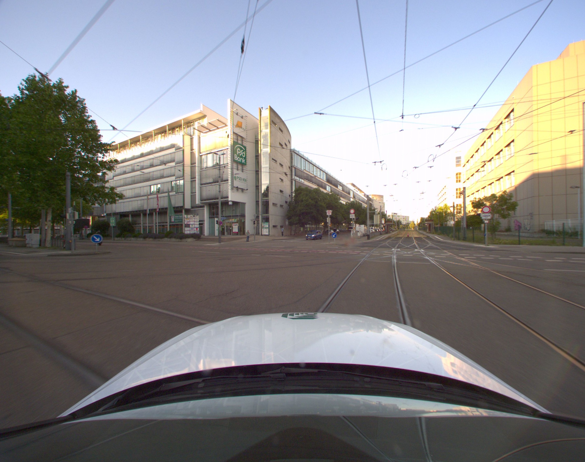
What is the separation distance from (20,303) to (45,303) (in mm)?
588

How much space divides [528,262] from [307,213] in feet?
114

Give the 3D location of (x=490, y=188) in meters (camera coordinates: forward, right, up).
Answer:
(43.73, 38.68, 8.13)

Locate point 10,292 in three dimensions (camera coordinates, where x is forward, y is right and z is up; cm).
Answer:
(607, -792, -171)

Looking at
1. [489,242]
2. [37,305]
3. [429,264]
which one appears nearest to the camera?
[37,305]

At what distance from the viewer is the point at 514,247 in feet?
56.0

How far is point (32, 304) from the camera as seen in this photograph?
16.5 ft

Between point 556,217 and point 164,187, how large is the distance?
218 feet

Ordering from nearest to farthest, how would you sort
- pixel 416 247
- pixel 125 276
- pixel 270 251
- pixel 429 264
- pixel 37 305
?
pixel 37 305, pixel 125 276, pixel 429 264, pixel 270 251, pixel 416 247

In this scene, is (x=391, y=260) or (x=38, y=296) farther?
(x=391, y=260)

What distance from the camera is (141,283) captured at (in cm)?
687

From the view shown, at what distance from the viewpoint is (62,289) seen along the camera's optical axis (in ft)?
20.8

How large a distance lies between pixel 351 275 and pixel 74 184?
27.9 m

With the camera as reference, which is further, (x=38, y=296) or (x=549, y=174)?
(x=549, y=174)

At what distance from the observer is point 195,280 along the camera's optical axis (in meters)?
7.31

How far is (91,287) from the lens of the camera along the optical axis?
6594 millimetres

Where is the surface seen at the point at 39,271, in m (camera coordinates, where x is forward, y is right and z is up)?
(9.68, -11.37, -1.81)

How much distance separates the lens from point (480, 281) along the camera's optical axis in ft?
21.5

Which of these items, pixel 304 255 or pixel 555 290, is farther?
pixel 304 255

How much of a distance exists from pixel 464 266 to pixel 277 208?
36.9 metres

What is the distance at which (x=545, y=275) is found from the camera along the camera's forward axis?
708cm

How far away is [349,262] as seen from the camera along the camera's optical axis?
10.8 metres

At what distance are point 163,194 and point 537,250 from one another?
2340 inches
